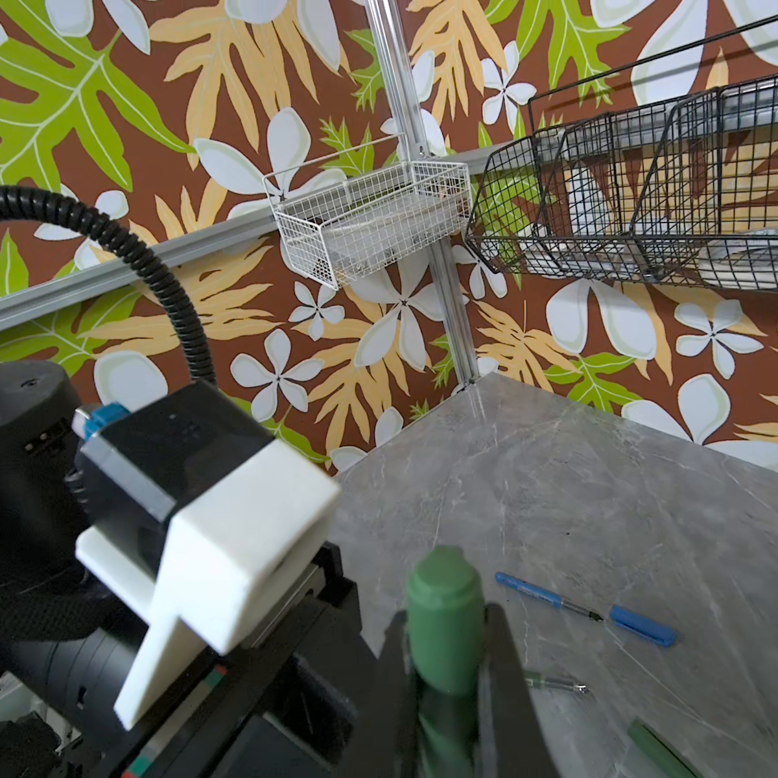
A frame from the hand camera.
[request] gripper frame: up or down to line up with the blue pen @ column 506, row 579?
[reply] down
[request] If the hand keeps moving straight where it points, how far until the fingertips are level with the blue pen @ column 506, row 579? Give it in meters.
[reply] approx. 0.297 m
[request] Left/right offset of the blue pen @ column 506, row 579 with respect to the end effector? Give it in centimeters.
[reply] right by 8.3 cm
